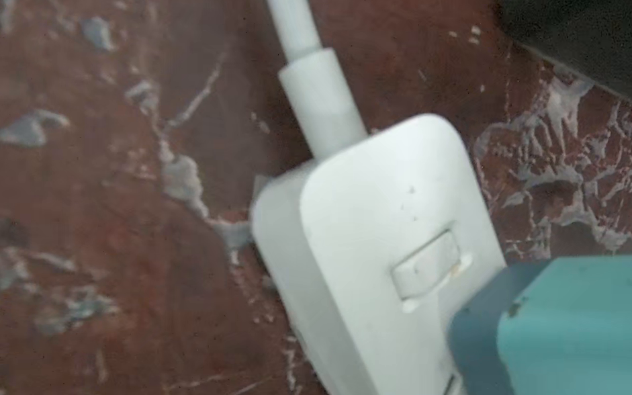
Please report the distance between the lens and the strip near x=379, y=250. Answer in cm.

7.9 cm

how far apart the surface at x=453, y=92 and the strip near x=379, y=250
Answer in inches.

2.4 in

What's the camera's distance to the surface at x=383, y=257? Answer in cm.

7.9 cm

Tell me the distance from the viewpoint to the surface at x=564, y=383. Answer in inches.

2.3 in

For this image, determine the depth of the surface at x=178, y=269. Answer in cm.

9.4 cm

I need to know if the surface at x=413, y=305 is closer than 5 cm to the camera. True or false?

false

